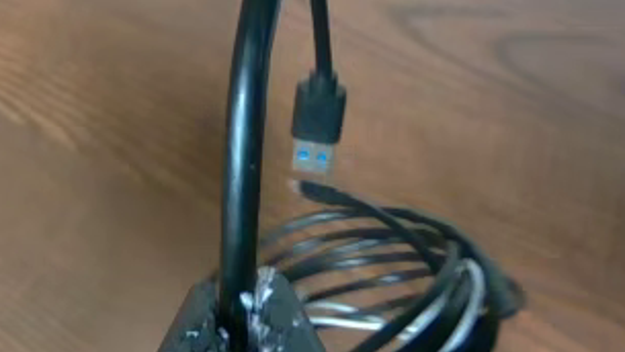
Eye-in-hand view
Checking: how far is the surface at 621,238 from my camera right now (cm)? Maybe 53.1cm.
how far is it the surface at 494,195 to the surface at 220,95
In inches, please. The distance is about 9.6in.
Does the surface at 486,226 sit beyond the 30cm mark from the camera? Yes.
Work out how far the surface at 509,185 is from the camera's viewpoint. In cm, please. Estimated at 55.1cm.
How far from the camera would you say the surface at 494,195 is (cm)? 54.7cm, roughly.
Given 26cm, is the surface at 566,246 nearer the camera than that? No.
